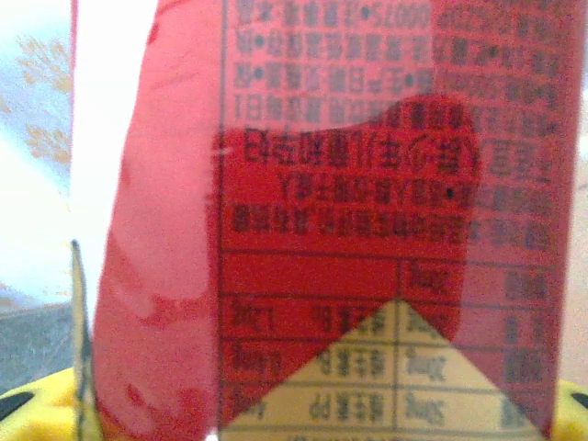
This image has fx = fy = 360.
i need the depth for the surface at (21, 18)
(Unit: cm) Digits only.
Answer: 23.5
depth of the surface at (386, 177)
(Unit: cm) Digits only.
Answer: 5.0
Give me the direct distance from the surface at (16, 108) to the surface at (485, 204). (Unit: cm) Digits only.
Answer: 36.7
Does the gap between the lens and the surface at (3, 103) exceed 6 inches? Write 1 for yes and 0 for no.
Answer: 1
